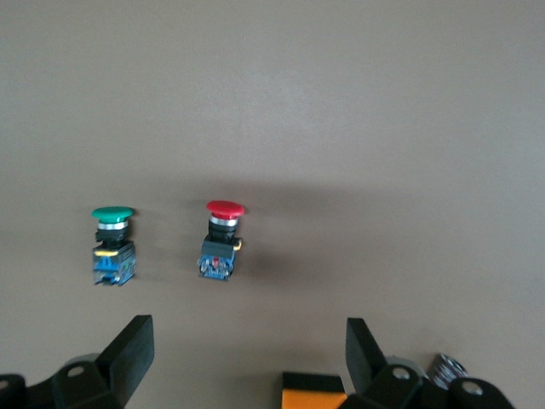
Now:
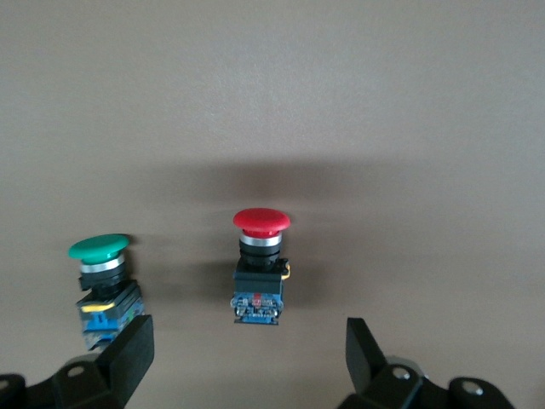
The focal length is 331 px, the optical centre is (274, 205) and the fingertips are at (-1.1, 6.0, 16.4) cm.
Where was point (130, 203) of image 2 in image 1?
[137, 186]
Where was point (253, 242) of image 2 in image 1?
[217, 221]
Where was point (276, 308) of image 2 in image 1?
[228, 268]
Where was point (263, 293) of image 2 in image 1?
[220, 257]
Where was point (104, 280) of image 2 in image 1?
[112, 236]
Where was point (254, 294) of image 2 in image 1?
[214, 257]
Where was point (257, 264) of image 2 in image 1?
[218, 237]
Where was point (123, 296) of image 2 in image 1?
[124, 249]
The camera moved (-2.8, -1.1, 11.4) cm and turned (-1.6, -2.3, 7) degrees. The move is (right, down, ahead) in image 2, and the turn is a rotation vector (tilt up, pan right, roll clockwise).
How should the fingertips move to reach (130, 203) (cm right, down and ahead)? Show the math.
In image 1: (137, 186)
Lens distortion: small
Without the rotation = (137, 186) rotated by (1.6, 2.3, -7) degrees = (150, 193)
Disparity in x = 150 - 130 = 20 px
Pixels from centre = 150 - 274 = -124 px
Depth = (focal length * move right - pixels from centre * move ahead) / disparity = (331 * (-2.8) - (-124) * 11.4) / 20 = (-926.8 - (-1413.6)) / 20 = 486.8 / 20 = 24.3 cm
Right of the camera = (x - centre x) * depth / focal length = (130 - 274) * 24.3 / 331 = -10.6 cm
Down from the camera = (y - centre y) * depth / focal length = (203 - 205) * 24.3 / 331 = -0.1 cm
Offset = (right, down, depth) - fingertips = (-10.6, -0.1, 24.3) - (-1.1, 6.0, 16.4) = (-9.5, -6.1, 7.9) cm
Is that point where the fingertips would close? no
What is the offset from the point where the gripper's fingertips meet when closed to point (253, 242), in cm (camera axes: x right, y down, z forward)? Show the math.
In image 1: (217, 221)
Lens distortion: small
Without the rotation = (217, 221) rotated by (1.6, 2.3, -7) degrees = (232, 218)
Disparity in y = 218 - 242 = -24 px
Pixels from centre = 218 - 205 = 13 px
Depth = (focal length * move down - pixels from centre * move ahead) / disparity = (331 * (-1.1) - 13 * 11.4) / (-24) = (-364.1 - 148.2) / (-24) = -512.3 / (-24) = 21.3 cm
Right of the camera = (x - centre x) * depth / focal length = (253 - 274) * 21.3 / 331 = -1.4 cm
Down from the camera = (y - centre y) * depth / focal length = (242 - 205) * 21.3 / 331 = 2.4 cm
Offset = (right, down, depth) - fingertips = (-1.4, 2.4, 21.3) - (-1.1, 6.0, 16.4) = (-0.3, -3.6, 4.9) cm
Is that point where the fingertips would close? no
